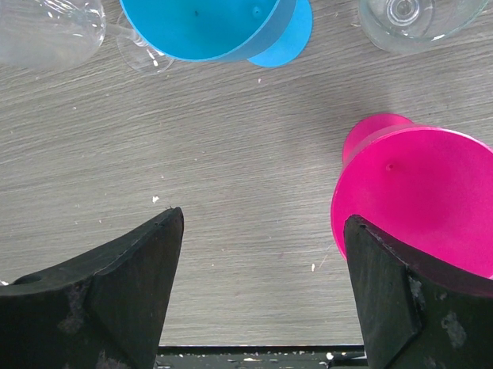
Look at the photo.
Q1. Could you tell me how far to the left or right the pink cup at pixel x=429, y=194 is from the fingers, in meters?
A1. 0.080 meters to the right

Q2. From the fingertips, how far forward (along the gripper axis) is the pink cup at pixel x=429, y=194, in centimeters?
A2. Around 1.7 centimeters

